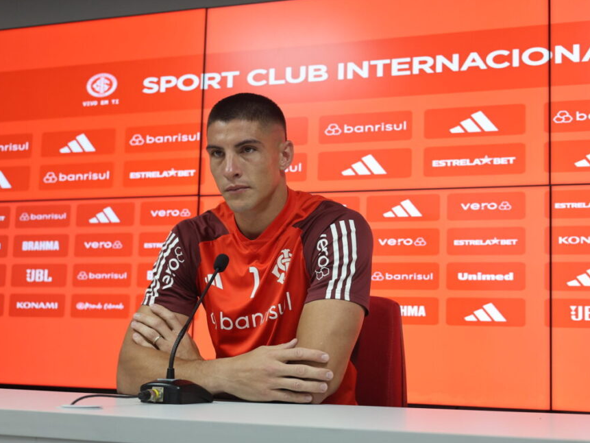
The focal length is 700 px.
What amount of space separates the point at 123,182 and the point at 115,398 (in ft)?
8.15

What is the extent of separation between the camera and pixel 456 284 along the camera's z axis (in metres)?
2.98

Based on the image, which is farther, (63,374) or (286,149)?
(63,374)

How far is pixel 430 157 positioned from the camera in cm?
307

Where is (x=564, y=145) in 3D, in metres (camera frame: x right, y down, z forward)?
(1.14, -0.32, 2.90)

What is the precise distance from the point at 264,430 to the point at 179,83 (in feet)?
9.65

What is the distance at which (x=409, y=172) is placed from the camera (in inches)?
122

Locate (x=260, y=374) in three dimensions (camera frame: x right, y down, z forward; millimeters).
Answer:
(-64, 284, 1294)

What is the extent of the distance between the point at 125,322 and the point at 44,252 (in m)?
0.60

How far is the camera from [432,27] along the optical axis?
10.5 ft

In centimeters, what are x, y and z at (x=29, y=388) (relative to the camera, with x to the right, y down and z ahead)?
(-134, 84, 353)

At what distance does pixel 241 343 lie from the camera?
165cm

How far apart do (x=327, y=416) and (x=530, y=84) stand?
2.48 m

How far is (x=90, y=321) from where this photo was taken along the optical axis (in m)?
3.47

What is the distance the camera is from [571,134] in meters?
2.90

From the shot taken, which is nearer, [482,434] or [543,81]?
[482,434]

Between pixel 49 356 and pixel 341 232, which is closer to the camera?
pixel 341 232

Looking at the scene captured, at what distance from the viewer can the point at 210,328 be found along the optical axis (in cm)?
174

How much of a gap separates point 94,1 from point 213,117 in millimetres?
2351

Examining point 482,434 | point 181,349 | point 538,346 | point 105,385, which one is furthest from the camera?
point 105,385

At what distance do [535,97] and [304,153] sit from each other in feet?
3.46

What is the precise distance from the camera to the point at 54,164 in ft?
11.9

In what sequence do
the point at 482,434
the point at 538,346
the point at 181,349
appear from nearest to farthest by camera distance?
the point at 482,434 → the point at 181,349 → the point at 538,346
